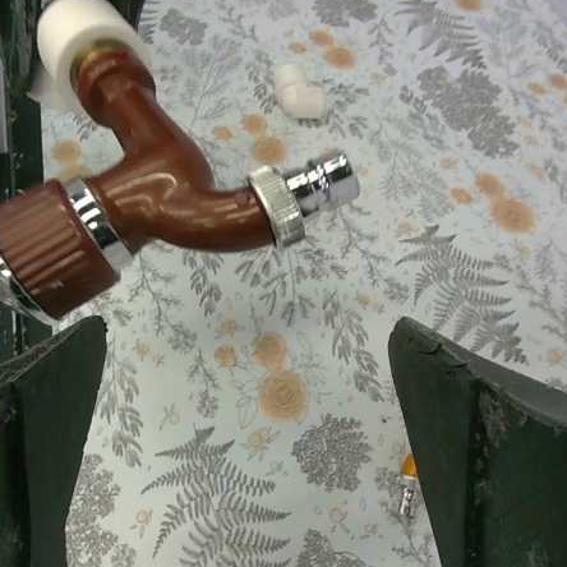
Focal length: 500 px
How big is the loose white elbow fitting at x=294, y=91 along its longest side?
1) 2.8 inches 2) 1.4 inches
1
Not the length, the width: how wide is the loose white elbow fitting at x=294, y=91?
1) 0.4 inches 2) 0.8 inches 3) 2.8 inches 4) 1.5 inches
4
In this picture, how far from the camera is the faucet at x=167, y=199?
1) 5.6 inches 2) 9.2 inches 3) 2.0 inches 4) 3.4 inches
1
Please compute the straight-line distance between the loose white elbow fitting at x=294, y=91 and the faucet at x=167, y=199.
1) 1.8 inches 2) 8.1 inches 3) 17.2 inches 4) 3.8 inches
3
